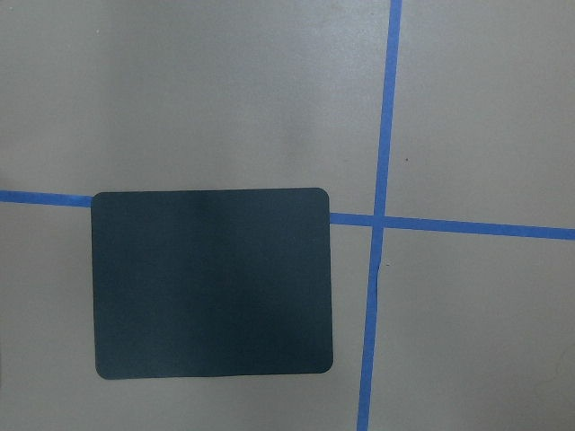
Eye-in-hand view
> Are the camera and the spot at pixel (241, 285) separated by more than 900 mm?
No
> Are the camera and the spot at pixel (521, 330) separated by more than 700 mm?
No
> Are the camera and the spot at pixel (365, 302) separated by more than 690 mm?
No
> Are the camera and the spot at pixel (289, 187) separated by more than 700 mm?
No
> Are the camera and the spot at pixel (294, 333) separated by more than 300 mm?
Yes
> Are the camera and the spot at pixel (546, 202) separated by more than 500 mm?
No
